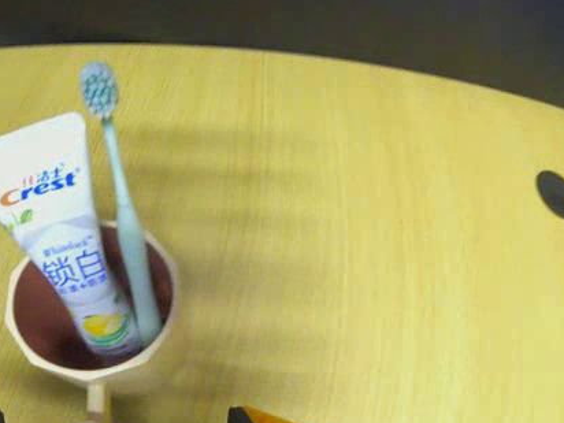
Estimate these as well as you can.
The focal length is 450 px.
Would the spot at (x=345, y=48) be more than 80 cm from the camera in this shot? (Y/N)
N.

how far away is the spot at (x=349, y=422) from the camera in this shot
23.6 cm.

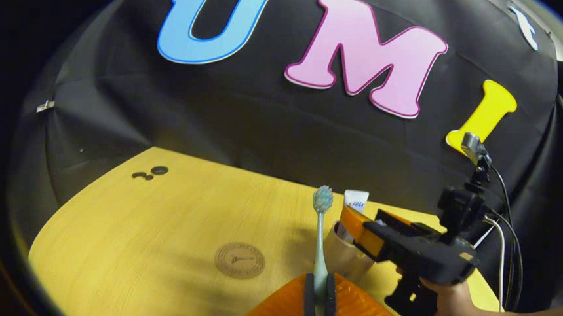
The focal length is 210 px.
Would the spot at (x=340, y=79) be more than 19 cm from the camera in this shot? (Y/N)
Y.

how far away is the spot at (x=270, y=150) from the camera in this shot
59.4 cm.

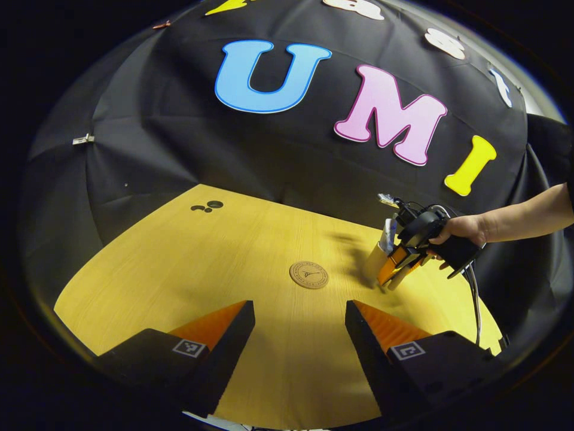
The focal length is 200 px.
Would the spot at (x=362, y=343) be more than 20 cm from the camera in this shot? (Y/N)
N.

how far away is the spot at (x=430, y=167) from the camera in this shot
54.1 cm.

